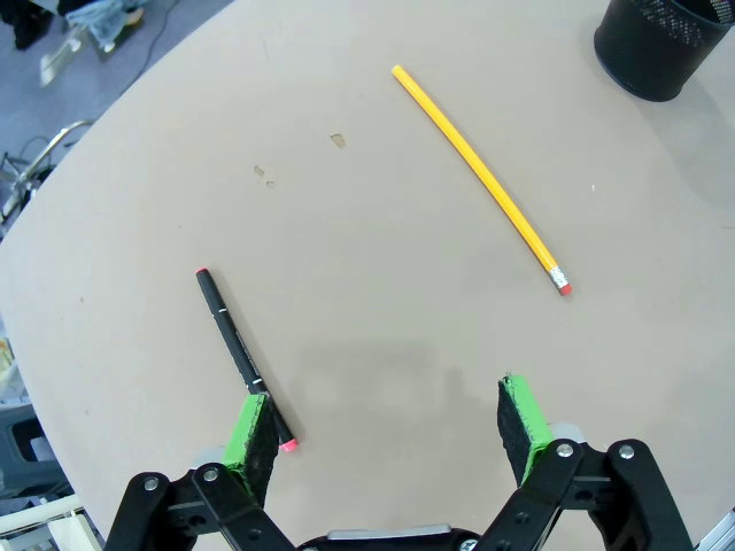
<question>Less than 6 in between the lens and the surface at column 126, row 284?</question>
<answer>no</answer>
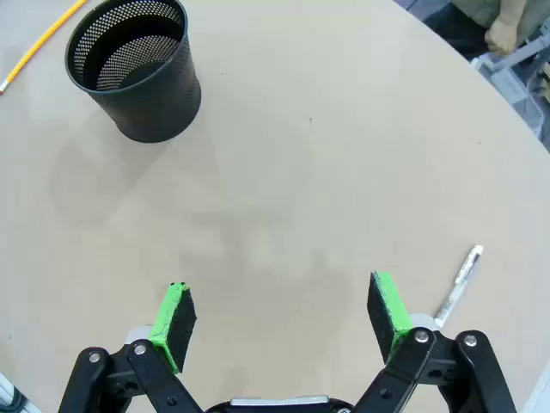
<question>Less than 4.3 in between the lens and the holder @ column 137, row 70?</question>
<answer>no</answer>
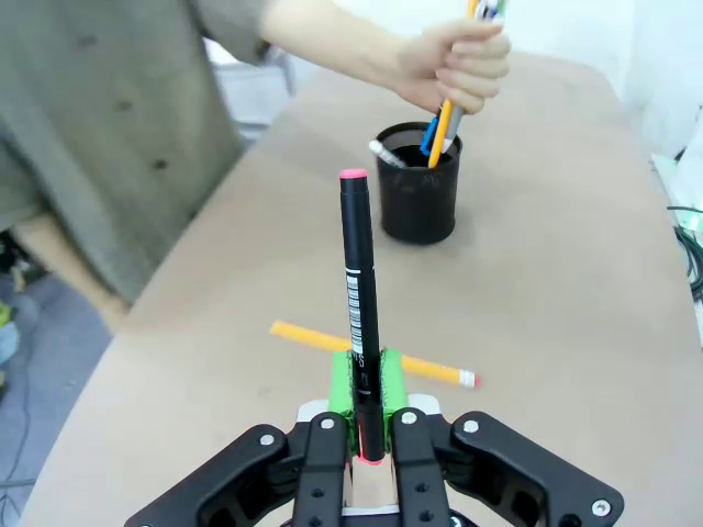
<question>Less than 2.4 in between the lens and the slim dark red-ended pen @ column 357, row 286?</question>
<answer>no</answer>
